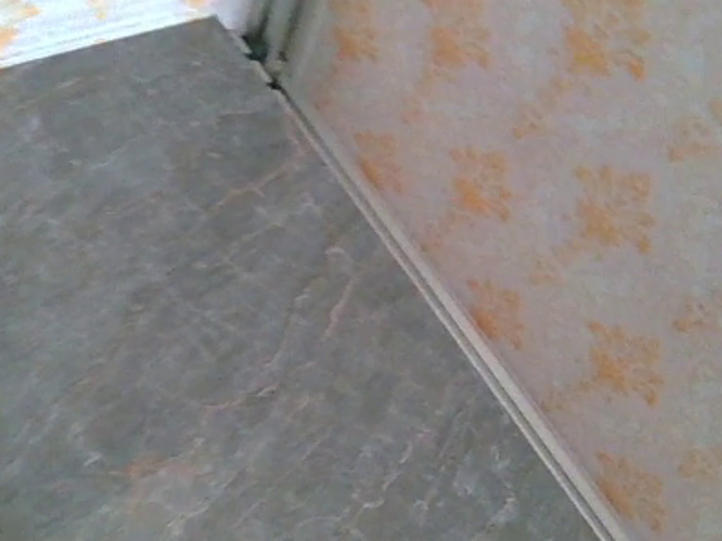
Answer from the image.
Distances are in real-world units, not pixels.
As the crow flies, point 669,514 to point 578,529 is 80 mm.
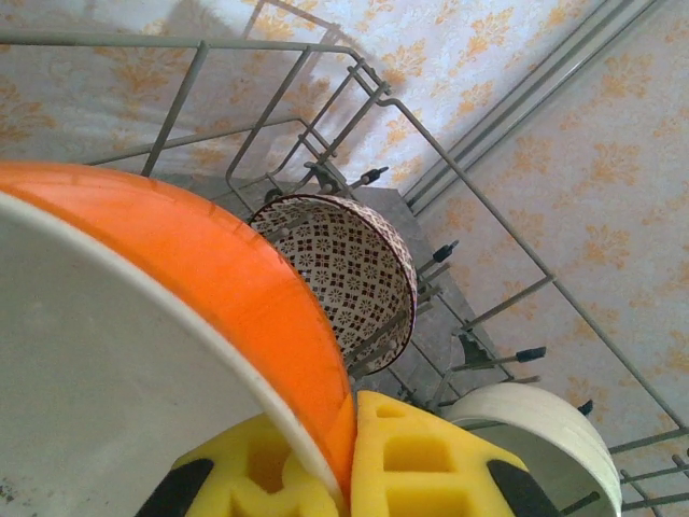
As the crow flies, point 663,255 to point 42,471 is 545 mm.
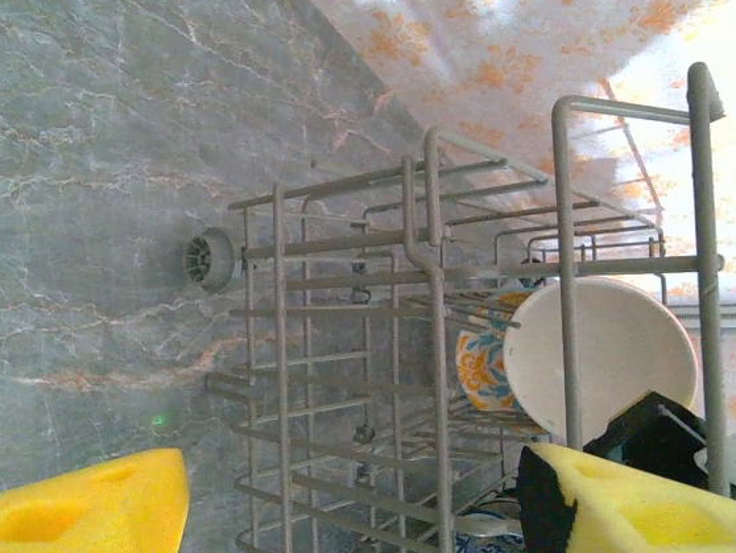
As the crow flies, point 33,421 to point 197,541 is 116 mm.
